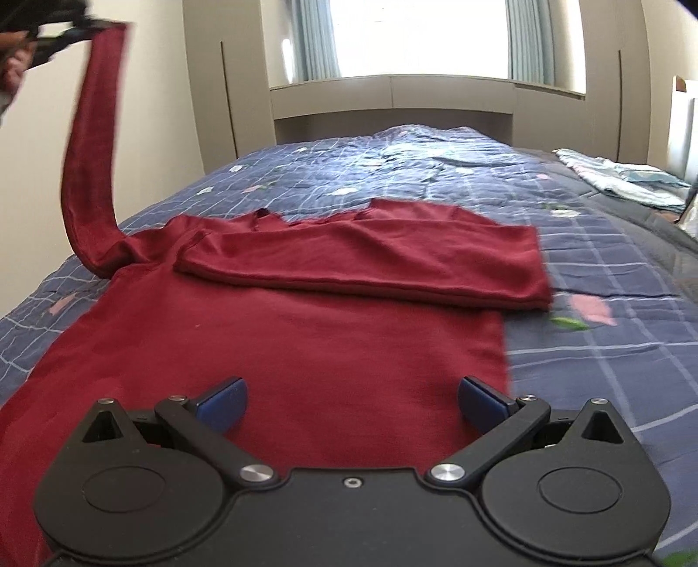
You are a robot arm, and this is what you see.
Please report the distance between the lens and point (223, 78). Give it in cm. 150.9 cm or so.
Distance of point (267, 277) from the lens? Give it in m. Somewhere near 0.272 m.
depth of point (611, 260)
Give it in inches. Around 10.5 in.
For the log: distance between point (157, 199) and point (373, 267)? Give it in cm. About 171.5 cm.
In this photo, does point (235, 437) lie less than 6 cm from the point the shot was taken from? No.
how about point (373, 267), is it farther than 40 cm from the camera No.
